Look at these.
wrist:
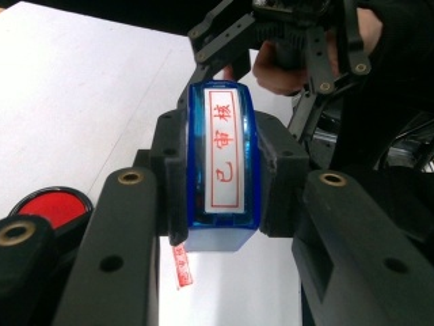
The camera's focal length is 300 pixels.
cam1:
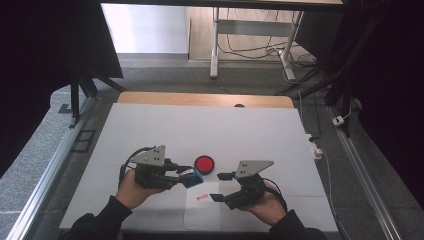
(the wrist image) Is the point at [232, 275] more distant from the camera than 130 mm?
Yes

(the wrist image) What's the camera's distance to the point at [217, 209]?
The range from the camera to the point at [217, 209] is 93 mm.

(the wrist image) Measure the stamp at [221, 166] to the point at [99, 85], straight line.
Taking depth into account, the stamp at [221, 166] and the point at [99, 85] are 342 mm apart.

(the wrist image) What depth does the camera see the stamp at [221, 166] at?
Relative to the camera, the stamp at [221, 166] sits at a depth of 94 mm.

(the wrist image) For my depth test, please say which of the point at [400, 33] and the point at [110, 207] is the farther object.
Comparing how far the point at [400, 33] and the point at [110, 207] are from the camera, the farther is the point at [400, 33].

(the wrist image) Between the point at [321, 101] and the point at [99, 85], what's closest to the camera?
From the camera's viewpoint, the closer of the point at [321, 101] and the point at [99, 85] is the point at [321, 101].

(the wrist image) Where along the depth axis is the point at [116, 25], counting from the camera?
The point at [116, 25] sits 500 mm from the camera.

